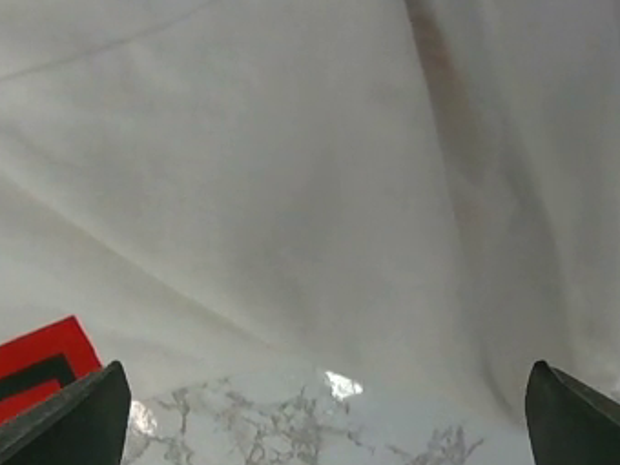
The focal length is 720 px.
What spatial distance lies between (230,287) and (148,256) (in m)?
0.026

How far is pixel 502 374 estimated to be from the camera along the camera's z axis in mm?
193

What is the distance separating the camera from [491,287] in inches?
7.32

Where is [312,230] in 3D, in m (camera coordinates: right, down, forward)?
(0.001, 0.000, 0.193)

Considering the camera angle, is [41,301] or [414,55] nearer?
[414,55]

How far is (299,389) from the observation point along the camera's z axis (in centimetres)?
21.2

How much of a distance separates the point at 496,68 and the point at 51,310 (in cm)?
15.0

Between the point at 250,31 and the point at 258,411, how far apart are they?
0.111m

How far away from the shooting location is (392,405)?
0.206m

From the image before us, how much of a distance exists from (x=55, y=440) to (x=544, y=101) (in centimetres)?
12.8

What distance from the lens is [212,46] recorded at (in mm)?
185

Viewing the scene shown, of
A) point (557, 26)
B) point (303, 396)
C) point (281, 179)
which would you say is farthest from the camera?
point (303, 396)

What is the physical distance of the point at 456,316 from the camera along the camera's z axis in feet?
0.624

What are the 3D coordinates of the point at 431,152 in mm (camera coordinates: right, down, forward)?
(30, -20, 179)

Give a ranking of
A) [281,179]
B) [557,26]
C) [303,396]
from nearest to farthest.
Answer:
[557,26], [281,179], [303,396]

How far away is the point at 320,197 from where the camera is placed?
7.48 inches

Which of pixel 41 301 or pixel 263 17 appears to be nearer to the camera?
pixel 263 17

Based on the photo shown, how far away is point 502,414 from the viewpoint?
0.646 ft

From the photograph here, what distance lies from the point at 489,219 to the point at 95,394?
0.104 m

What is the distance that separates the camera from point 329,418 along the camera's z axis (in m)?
0.213

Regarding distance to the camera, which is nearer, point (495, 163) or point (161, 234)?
point (495, 163)

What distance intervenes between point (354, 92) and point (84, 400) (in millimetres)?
98

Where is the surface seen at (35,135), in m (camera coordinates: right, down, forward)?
(-0.077, -0.027, 0.205)
